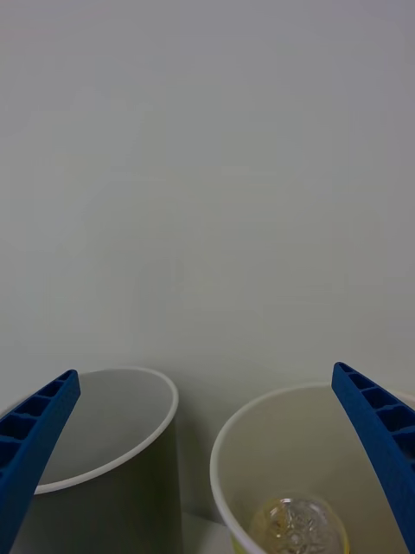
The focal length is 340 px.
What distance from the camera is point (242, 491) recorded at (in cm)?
29.5

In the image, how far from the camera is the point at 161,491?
33.1 cm

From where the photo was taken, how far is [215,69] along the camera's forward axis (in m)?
0.333

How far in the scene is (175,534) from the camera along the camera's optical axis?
36.6 centimetres

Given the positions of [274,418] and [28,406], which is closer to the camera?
[28,406]

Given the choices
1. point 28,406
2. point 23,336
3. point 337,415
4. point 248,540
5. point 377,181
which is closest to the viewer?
point 28,406

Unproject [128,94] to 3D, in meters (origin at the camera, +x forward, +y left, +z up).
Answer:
(0.373, 0.087, 0.203)

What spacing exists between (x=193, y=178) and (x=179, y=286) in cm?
12.5

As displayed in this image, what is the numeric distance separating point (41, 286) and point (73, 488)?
12.41 inches

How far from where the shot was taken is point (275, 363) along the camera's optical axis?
0.369 m

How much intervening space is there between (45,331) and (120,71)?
376 millimetres

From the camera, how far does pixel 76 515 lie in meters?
0.272

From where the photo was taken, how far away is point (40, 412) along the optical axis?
11.9cm

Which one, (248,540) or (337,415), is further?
(337,415)

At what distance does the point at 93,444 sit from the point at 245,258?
0.309 metres

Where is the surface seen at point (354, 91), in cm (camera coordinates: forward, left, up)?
(29.0, -12.7, 16.1)

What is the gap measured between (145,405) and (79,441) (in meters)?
0.098

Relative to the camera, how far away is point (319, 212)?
0.321m

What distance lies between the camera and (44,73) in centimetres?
40.8

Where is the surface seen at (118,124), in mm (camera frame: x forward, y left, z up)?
(386, 101, 176)

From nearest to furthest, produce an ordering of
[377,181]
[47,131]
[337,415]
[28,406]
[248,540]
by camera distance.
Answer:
[28,406], [248,540], [377,181], [337,415], [47,131]

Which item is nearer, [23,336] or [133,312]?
[133,312]

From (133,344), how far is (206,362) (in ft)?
0.350
